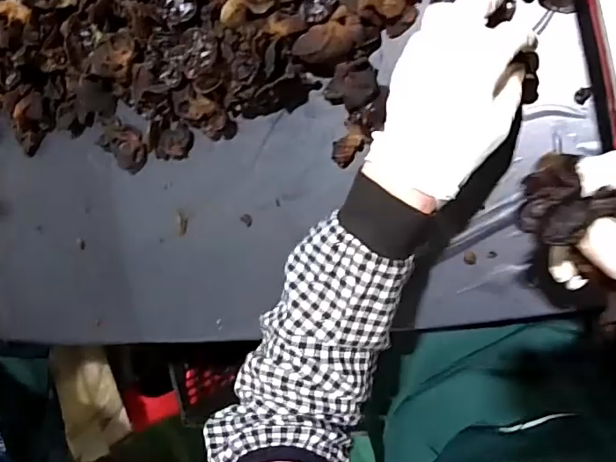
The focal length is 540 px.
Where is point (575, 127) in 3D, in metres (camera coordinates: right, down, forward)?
(0.203, -0.080, 0.372)

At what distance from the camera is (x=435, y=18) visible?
33.3cm

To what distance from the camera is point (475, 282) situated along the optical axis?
0.417m

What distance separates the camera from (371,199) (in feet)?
1.111

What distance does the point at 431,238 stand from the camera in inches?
16.70

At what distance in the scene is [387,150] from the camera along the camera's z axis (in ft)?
1.103

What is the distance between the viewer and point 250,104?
454mm

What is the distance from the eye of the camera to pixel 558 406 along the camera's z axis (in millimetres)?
375

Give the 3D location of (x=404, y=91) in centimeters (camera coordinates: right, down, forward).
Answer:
(6.2, -9.2, 34.3)

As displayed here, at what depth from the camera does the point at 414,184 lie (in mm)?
328

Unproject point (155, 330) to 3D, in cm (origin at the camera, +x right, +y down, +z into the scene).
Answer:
(-16.6, 10.5, 55.5)

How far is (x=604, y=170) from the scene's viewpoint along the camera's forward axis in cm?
22.0
